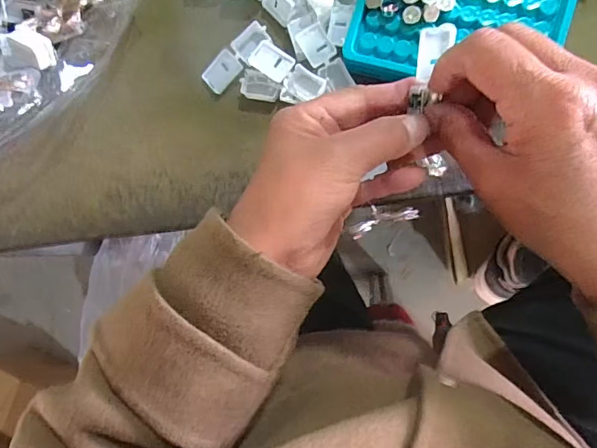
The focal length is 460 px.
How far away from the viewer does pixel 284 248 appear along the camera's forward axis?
22.4 centimetres

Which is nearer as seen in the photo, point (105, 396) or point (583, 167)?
point (583, 167)

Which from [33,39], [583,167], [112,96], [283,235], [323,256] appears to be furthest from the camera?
[112,96]

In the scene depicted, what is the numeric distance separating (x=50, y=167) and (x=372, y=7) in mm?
255

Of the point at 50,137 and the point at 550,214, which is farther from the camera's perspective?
the point at 50,137

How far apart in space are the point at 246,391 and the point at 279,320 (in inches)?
1.66

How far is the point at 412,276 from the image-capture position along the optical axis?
971mm

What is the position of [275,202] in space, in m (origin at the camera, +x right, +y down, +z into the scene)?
(-0.011, -0.010, 0.220)

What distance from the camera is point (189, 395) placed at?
0.223 metres

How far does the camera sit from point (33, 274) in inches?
43.55

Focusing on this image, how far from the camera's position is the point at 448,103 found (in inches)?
9.59

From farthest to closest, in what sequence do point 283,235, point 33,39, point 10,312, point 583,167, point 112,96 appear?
point 10,312 > point 112,96 > point 33,39 > point 283,235 > point 583,167

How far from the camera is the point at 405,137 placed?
0.241 meters

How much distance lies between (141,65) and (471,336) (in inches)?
13.60

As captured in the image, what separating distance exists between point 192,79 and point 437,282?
29.64 inches

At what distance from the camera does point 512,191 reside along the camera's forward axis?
0.208 meters

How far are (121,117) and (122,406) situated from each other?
0.662 feet

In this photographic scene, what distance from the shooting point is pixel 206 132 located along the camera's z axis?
0.324m

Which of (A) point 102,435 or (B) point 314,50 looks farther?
(B) point 314,50

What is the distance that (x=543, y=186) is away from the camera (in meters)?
0.195

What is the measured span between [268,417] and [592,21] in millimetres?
337

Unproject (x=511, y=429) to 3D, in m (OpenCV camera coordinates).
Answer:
(0.106, 0.102, 0.226)

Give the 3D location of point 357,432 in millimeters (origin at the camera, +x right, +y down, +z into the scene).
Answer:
(27, 95, 208)
